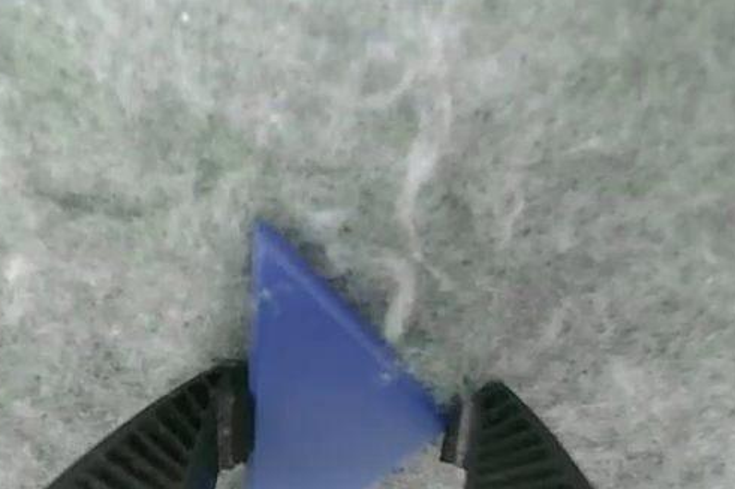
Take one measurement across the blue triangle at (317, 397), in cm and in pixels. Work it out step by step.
Actual size: about 3.0 cm
Endpoints: (255, 396), (433, 401)
Size in pixels = sqrt((433 - 255)^2 + (401 - 396)^2) = 178 px
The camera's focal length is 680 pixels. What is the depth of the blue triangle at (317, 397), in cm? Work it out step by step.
Distance from the camera = focal length * actual size / size in pixels = 680 * 3.0 / 178 = 11.5 cm
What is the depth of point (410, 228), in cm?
10.8
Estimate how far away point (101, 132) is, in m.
0.10
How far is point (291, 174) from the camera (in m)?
0.10
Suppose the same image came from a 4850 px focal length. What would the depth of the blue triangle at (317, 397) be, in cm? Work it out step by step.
Distance from the camera = focal length * actual size / size in pixels = 4850 * 3.0 / 178 = 81.7 cm
